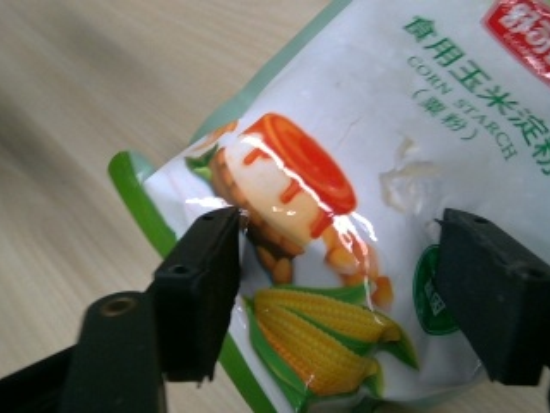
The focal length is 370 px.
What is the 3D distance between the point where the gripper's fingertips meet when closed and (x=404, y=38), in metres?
0.069

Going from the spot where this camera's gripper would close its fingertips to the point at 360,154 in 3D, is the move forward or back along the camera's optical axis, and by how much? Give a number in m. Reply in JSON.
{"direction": "back", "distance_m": 0.024}

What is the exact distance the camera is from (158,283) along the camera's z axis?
0.214 ft

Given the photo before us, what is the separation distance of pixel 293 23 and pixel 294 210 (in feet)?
0.425

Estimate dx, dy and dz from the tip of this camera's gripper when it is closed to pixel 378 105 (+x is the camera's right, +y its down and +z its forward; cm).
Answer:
(1.5, -3.8, 0.2)

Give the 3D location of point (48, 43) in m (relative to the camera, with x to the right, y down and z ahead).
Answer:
(-0.140, -0.101, 0.242)

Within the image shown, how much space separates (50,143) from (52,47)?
67 millimetres

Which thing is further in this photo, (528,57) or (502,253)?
(528,57)

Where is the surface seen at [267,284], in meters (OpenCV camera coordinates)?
(-0.002, 0.019, 0.089)

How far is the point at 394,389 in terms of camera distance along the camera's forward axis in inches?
3.46

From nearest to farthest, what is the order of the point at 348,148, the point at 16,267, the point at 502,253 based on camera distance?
1. the point at 502,253
2. the point at 348,148
3. the point at 16,267

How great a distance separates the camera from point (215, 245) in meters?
0.076

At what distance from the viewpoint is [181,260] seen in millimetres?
70

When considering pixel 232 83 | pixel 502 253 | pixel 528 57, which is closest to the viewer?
pixel 502 253

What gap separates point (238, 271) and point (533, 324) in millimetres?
61

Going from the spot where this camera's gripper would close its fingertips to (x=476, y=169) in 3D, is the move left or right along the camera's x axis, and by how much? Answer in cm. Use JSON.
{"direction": "right", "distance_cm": 4.2}

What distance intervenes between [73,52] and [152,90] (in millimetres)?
71

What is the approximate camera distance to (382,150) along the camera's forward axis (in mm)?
88

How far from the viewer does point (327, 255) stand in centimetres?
8.2

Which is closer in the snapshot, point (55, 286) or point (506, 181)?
point (506, 181)

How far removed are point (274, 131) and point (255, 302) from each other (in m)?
0.041

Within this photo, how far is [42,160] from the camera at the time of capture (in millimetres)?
219

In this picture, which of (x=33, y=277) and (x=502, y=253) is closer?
(x=502, y=253)

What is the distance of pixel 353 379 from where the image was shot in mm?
82

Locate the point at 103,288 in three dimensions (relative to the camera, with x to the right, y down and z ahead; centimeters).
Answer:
(-8.0, 3.9, 18.3)

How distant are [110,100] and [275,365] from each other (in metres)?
0.181

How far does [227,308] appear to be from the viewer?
8.3 centimetres
